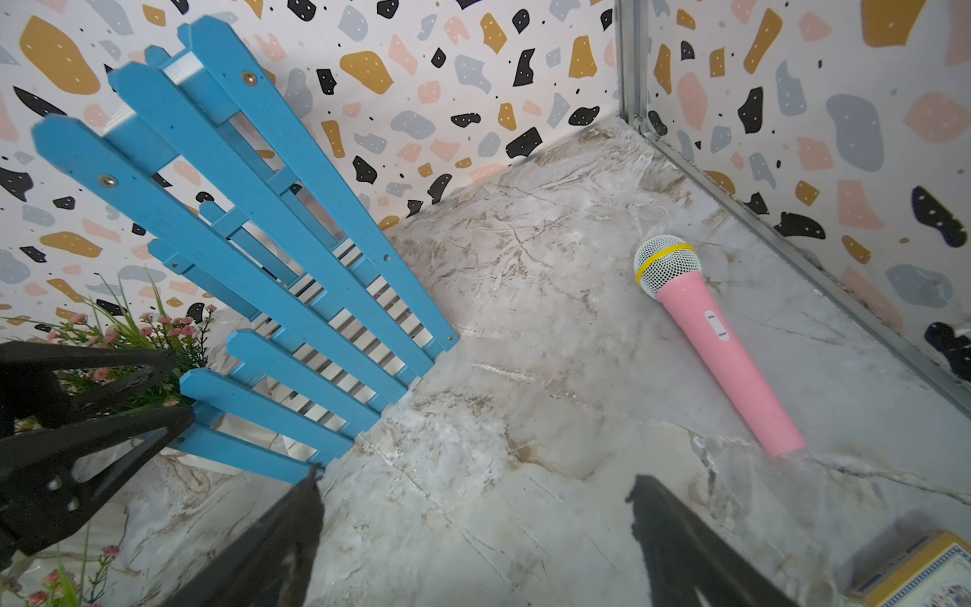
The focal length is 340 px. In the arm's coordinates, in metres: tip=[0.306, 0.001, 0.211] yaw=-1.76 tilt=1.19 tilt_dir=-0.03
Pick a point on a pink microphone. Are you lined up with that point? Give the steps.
Pink microphone: pixel (720, 347)
Where the gripper would land if it went straight down: (584, 562)
Error right in the image ≈ 0.125 m
Error up in the image ≈ 0.118 m
Image right, in the arm's axes = (cos(yaw), sin(yaw)) = (cos(-1.76), sin(-1.76)) = (-0.188, -0.982)
Image up, in the arm's axes = (-sin(yaw), cos(yaw)) = (0.982, -0.188)
Move = error right · image right + error up · image up = 0.125 · (-0.188, -0.982) + 0.118 · (0.982, -0.188) = (0.092, -0.145) m
Target = tip + move = (0.306, 0.001) + (0.092, -0.145) = (0.398, -0.144) m
Length of the move = √(0.092² + (-0.145)²) = 0.172 m
Lined up (within 0.02 m)? 0.172 ≥ 0.02, so no
